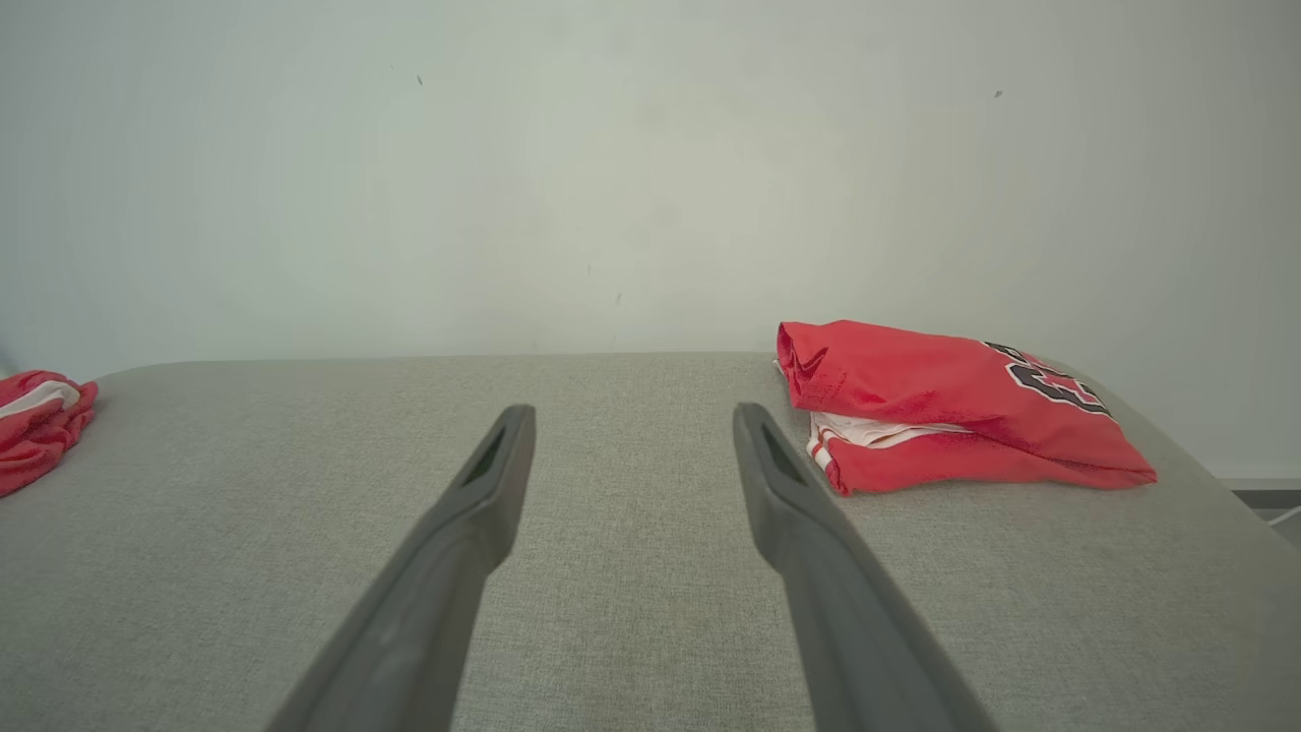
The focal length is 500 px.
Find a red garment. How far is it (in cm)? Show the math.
Position in the image: (874, 372)
Opposite edges: (800, 408), (1101, 401)
Apparent size = sqrt((1101 - 800)^2 + (408 - 401)^2) = 301 px
Physical size: about 19.7 cm
Distance from the camera = focal length * physical size / apparent size = 500 * 19.7 / 301 = 32.7 cm
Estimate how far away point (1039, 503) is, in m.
0.271
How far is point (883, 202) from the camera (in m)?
0.504
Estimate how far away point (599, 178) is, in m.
0.520
